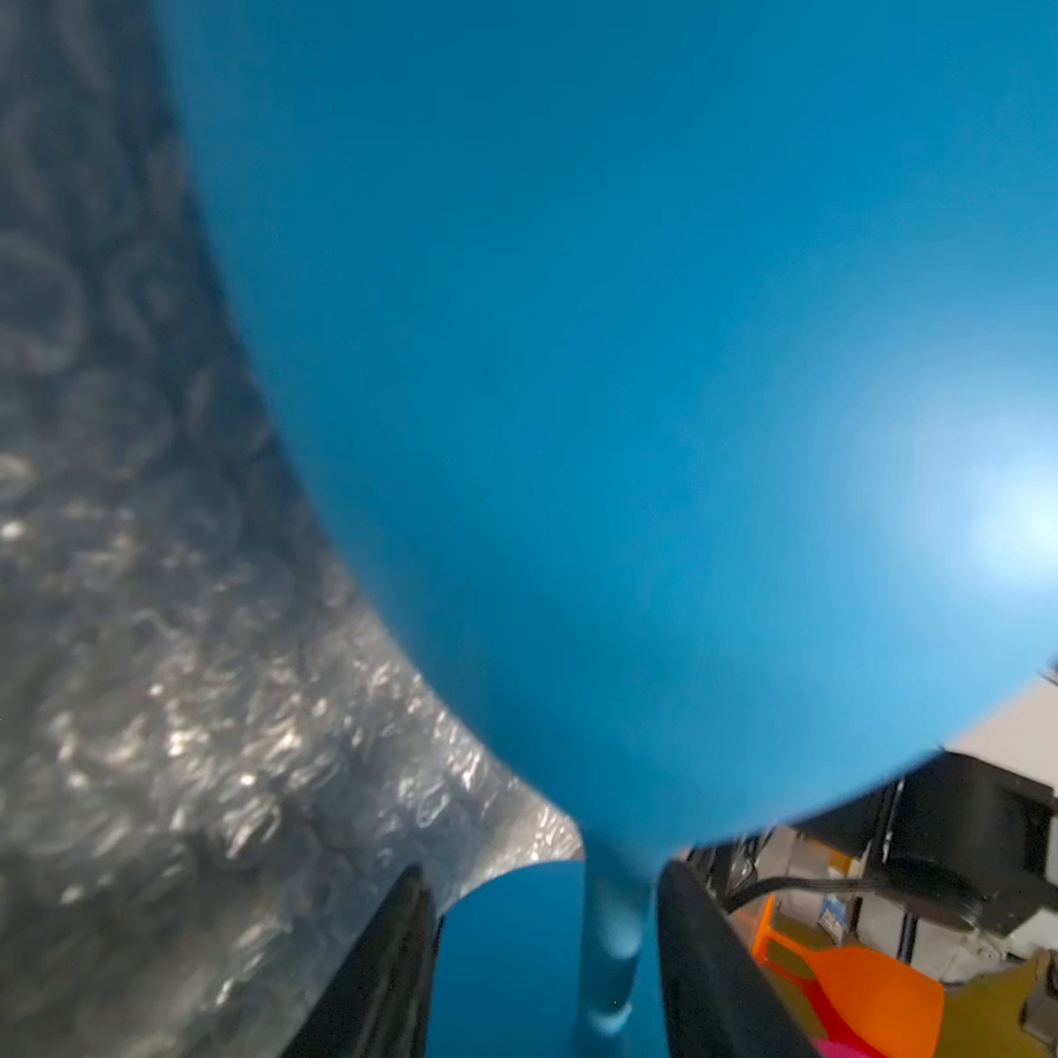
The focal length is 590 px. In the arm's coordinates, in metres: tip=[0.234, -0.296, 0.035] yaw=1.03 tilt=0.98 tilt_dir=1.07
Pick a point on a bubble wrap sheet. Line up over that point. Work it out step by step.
Bubble wrap sheet: at (87, 762)
Going straight down, the gripper lands at: (427, 791)
Gap right in the picture ≈ -0.042 m
Gap up in the picture ≈ 0.041 m
Picture right, in the arm's axes = (cos(yaw), sin(yaw)) = (cos(1.03), sin(1.03)) = (0.515, 0.857)
Picture up, in the arm's axes = (-sin(yaw), cos(yaw)) = (-0.857, 0.515)
Move = gap right × picture right + gap up × picture up = -0.042 × (0.515, 0.857) + 0.041 × (-0.857, 0.515) = (-0.057, -0.015) m
Goal = tip + move = (0.234, -0.296) + (-0.057, -0.015) = (0.177, -0.311) m
Distance to move = √((-0.057)² + (-0.015)²) = 0.059 m
Lined up already (within 0.02 m)? 0.059 ≥ 0.02, so no
